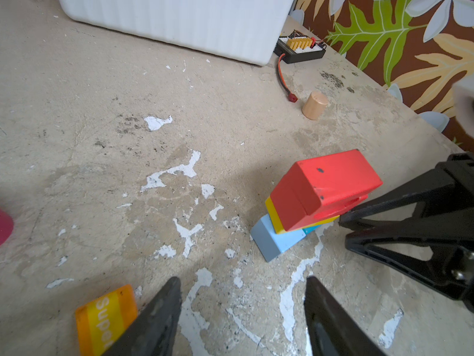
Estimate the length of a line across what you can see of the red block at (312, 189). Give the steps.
Real span ≈ 7.2 cm
Edges: (273, 203), (373, 169)
Apparent span = √((373 − 273)² + (203 − 169)²) = 106 px
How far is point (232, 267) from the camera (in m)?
0.165
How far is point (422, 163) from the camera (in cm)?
34.7
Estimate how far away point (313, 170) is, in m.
0.121
